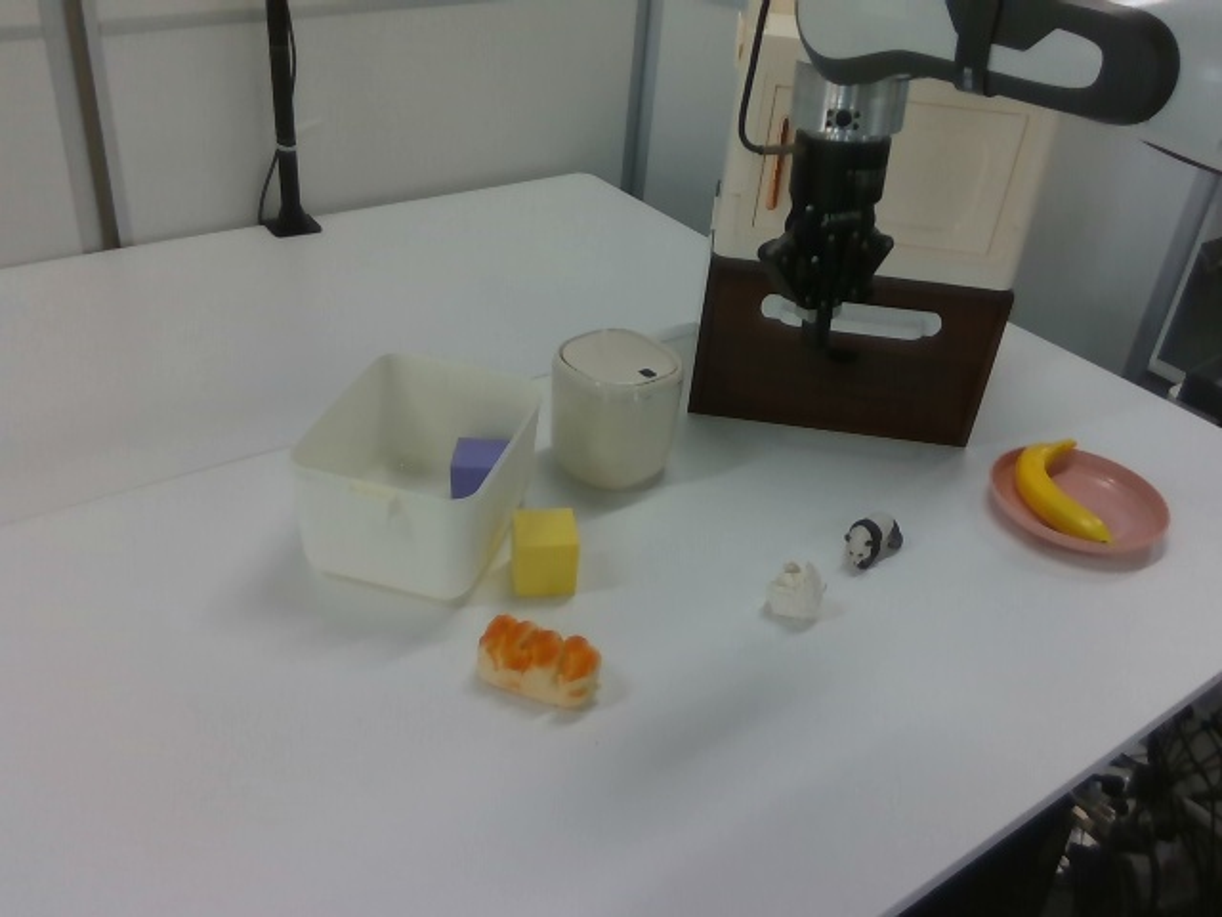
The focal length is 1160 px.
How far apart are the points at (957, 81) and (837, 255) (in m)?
0.262
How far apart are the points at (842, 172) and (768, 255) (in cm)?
8.5
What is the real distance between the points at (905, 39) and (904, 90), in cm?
17.4
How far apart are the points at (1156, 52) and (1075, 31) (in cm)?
4.5
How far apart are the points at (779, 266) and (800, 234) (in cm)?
3.1
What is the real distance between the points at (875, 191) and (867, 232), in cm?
5.3
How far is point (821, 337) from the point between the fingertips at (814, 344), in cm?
1.4
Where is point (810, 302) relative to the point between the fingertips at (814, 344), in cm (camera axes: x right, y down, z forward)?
-0.9, -3.2, -3.2
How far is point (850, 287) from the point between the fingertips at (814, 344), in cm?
5.8
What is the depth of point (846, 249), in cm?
95.0
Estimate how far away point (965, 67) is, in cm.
69.3
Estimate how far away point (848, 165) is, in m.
0.894
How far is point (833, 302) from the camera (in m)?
0.974
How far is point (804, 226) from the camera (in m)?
0.925
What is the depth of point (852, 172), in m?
0.898
